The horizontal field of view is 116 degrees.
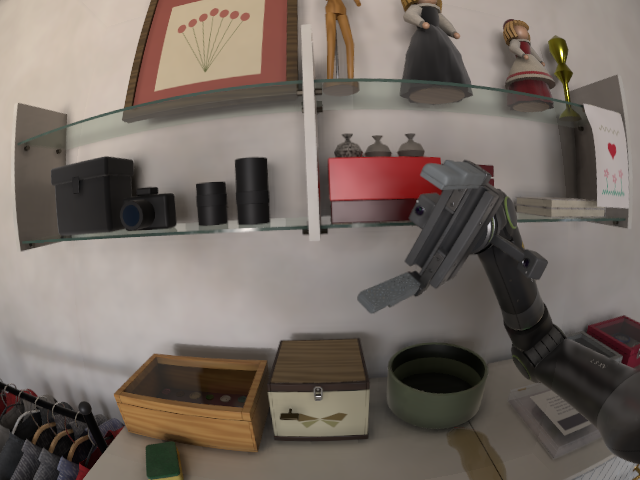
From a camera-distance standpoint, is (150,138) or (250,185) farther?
(150,138)

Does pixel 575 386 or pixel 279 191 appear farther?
pixel 279 191

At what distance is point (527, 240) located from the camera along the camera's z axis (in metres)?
0.732

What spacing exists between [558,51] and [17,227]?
148.5 cm

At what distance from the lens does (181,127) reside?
70.5cm

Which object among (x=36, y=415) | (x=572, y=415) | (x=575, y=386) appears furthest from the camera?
(x=36, y=415)

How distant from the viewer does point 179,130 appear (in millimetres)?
706

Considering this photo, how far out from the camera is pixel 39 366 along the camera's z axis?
840mm

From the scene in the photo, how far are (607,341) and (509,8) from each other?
1.035 metres

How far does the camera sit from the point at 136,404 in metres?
0.512

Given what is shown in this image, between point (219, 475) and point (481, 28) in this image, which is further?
point (481, 28)

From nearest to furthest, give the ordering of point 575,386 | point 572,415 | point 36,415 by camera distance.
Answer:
point 575,386 → point 572,415 → point 36,415

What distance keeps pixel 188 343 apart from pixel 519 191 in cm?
98.8

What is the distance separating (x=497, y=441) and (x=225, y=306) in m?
0.712

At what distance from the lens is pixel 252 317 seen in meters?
0.775

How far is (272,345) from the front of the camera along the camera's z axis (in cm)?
78.6

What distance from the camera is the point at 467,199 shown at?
0.267 m

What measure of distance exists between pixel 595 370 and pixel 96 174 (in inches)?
37.84

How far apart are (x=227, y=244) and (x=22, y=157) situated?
0.628m

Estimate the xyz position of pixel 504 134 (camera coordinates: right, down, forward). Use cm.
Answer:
(48.0, -27.4, 69.1)

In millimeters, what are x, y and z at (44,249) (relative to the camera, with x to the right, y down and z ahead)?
(-911, 31, 763)

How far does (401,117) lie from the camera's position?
2.277 feet

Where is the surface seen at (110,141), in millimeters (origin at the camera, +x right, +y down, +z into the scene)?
(-580, -273, 710)
